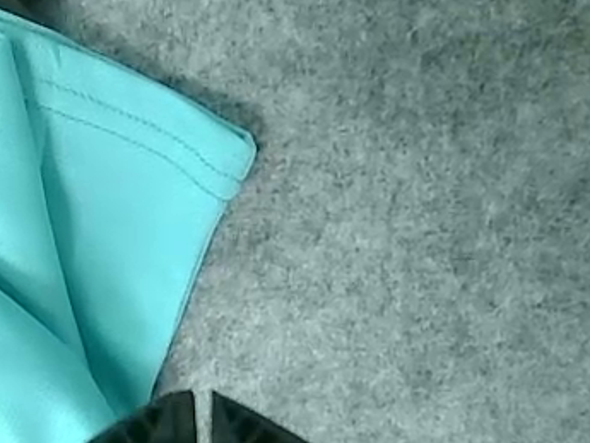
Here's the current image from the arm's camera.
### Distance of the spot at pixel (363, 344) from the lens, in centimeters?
19.1 centimeters.

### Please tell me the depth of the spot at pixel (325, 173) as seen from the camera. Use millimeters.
185 millimeters.

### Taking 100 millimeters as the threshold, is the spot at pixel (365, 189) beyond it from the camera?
Yes.

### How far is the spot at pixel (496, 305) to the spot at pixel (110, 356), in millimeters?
94 millimeters.

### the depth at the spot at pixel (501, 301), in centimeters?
18.8 centimeters.

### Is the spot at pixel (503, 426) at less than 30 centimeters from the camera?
Yes.

